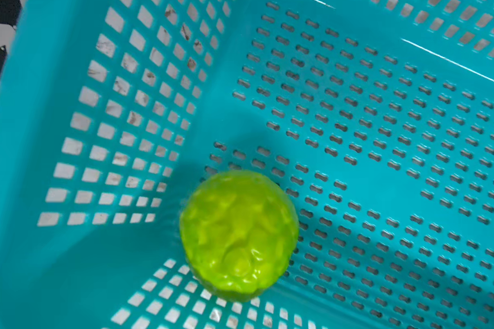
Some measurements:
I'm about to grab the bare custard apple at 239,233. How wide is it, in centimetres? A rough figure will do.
6 centimetres
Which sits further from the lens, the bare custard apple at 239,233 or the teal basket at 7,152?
The bare custard apple lies farther out.
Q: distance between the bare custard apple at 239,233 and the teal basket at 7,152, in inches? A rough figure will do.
The distance is about 4 inches.
